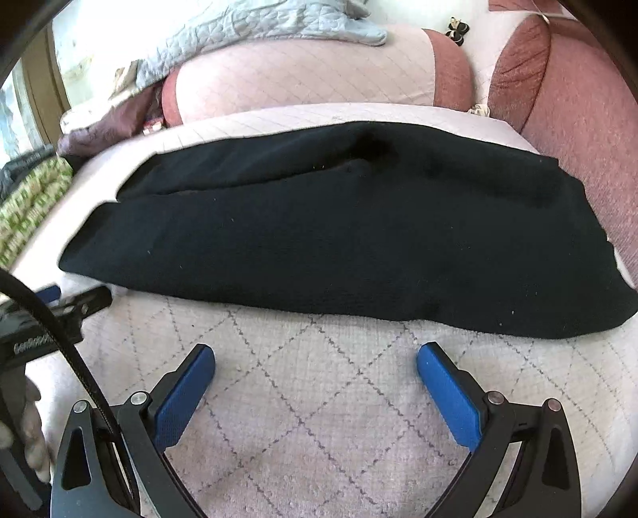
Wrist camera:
deeper object, pixel (316, 161) vs pixel (232, 294) = pixel (316, 161)
depth to pixel (365, 174) = 17.1 centimeters
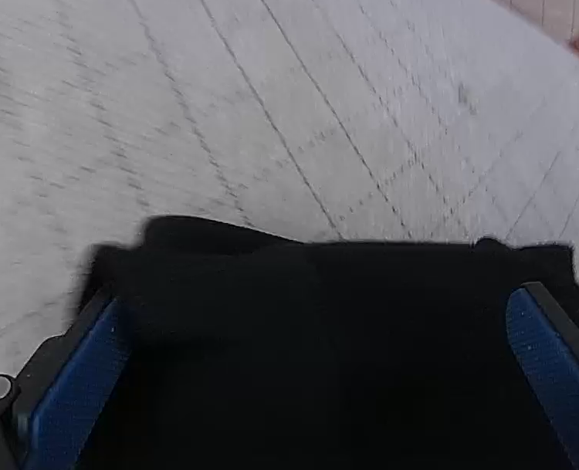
deeper object, pixel (536, 76) vs pixel (123, 52) = pixel (536, 76)
depth to pixel (218, 1) = 21.0 centimeters
